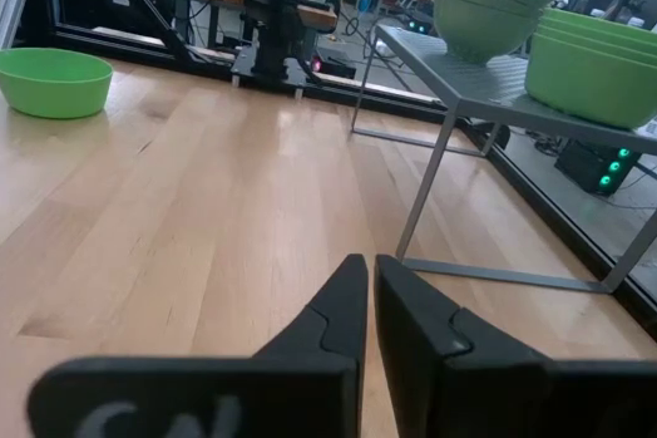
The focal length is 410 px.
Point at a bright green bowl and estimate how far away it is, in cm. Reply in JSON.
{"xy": [482, 32], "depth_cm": 42.8}
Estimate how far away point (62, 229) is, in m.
0.32
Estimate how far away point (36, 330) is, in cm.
24.2
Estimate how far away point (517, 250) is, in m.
0.47
